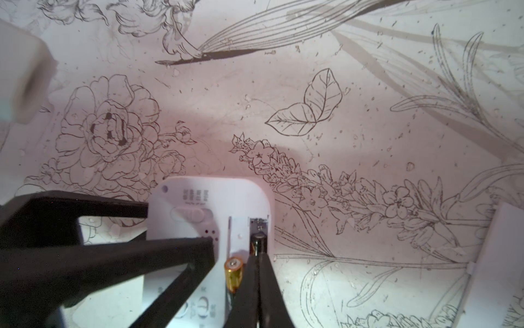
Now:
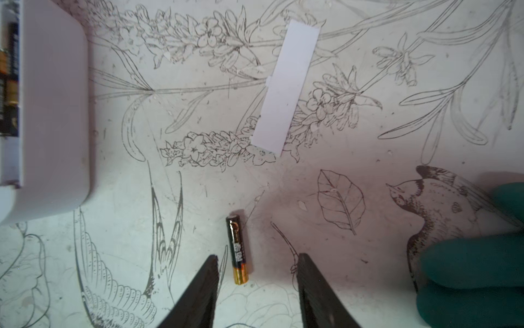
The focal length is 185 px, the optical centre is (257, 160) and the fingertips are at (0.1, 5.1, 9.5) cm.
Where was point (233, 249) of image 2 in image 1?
out of view
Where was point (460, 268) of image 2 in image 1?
out of view
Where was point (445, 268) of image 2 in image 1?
out of view
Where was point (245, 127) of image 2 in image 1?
[440, 316]
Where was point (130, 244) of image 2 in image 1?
out of view
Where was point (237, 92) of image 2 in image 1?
[431, 273]
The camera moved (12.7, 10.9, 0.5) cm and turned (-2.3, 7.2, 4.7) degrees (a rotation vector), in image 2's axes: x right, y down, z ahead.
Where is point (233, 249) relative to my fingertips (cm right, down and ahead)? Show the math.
Match in image 1: out of view, so can't triangulate
Depth by eye: about 12.9 cm
Right of the camera: about -1.7 cm
Down from the camera: about 5.8 cm
Offset = (right, down, depth) - fingertips = (-1.7, 5.8, 12.9) - (0.1, 5.1, 9.5) = (-1.8, 0.7, 3.4) cm
Between the fingers? no
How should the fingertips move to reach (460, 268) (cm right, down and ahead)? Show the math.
Match in image 1: out of view, so can't triangulate
Depth by eye: about 11.9 cm
Right of the camera: about 13.1 cm
Down from the camera: about 6.5 cm
Offset = (right, down, depth) - fingertips = (13.1, 6.5, 11.9) - (0.1, 5.1, 9.5) = (13.0, 1.4, 2.4) cm
Between the fingers? no
